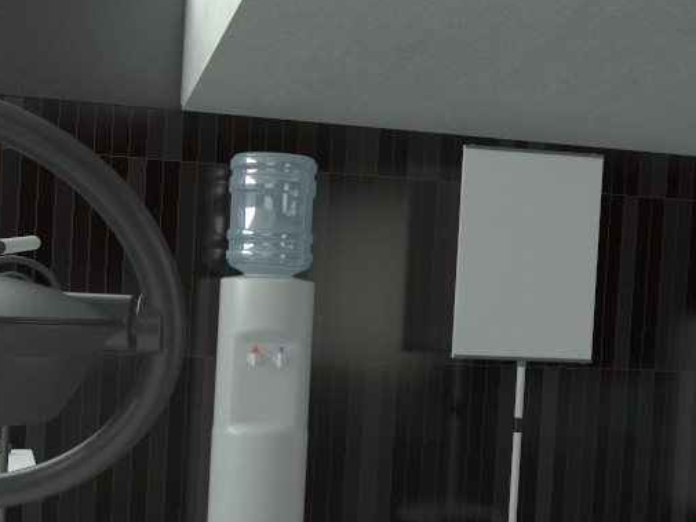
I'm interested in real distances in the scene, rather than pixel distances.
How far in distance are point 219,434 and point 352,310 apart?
93cm

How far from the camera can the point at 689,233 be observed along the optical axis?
6.25m

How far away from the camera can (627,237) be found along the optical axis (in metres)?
6.15

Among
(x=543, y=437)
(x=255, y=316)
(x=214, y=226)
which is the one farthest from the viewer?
(x=543, y=437)

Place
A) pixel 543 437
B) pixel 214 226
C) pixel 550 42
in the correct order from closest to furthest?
1. pixel 550 42
2. pixel 214 226
3. pixel 543 437

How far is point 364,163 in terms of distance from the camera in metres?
5.77

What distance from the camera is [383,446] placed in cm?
577

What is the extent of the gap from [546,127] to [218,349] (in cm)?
188

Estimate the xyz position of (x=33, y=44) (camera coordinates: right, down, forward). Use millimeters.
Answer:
(-1362, -934, 5377)

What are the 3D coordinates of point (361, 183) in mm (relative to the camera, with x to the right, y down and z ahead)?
(65, -359, 5765)

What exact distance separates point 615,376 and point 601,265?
0.57m

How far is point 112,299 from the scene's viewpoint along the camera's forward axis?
1.16 ft

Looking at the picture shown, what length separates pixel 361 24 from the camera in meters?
4.54

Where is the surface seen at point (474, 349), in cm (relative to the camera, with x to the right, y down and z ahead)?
(57, 40, 549)

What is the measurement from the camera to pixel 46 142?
1.09 ft

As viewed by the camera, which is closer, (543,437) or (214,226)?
(214,226)

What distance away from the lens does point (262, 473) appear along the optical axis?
201 inches

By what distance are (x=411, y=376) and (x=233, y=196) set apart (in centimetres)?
126

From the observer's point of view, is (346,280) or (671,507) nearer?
(346,280)

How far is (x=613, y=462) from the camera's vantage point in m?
6.12

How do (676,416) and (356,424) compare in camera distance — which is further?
(676,416)

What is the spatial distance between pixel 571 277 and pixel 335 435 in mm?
1318

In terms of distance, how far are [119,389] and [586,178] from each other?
232 centimetres
